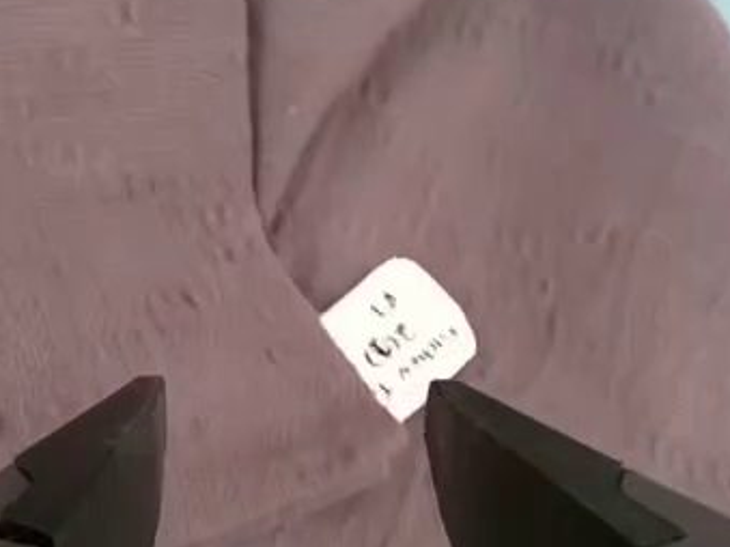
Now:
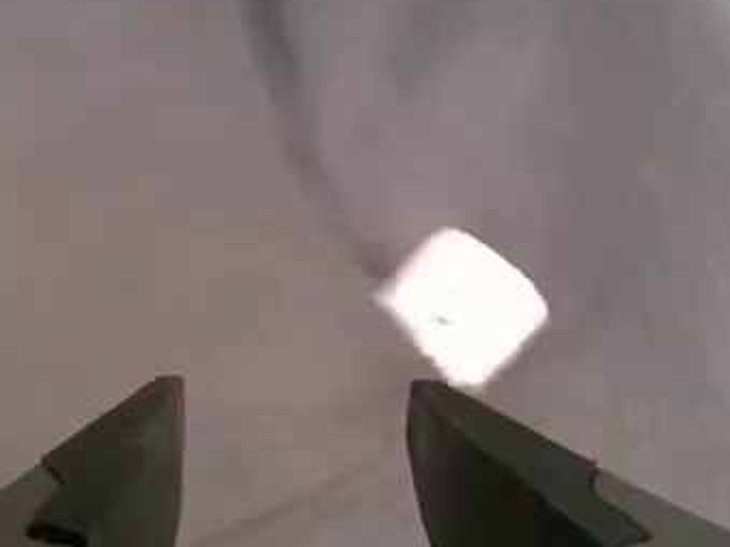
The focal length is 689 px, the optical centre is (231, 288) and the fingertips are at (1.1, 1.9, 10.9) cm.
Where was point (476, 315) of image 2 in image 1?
[419, 350]
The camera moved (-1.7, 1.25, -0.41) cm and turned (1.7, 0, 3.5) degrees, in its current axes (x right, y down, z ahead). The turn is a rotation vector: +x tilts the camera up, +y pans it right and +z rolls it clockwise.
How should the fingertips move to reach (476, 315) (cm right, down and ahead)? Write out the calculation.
Same point in image 1: (419, 350)
Lens distortion: small
Without the rotation = (419, 350) rotated by (-1.7, 0, -3.5) degrees = (424, 359)
Disparity in x = 424 − 476 = -52 px
Pixels from centre = 424 − 231 = 193 px
Depth = (focal length × move right − pixels from centre × move ahead) / disparity = (689 × (-1.7) − 193 × (-0.41)) / (-52) = (-1171.3 − (-79.13)) / (-52) = -1092.17 / (-52) = 21.0 cm
Right of the camera = (x − centre x) × depth / focal length = (476 − 231) × 21.0 / 689 = 7.5 cm
Down from the camera = (y − centre y) × depth / focal length = (315 − 288) × 21.0 / 689 = 0.8 cm
From the fingertips = (right, down, depth) − fingertips = (7.5, 0.8, 21.0) − (1.1, 1.9, 10.9) = (6.4, -1.1, 10.1) cm
Between the fingers? no
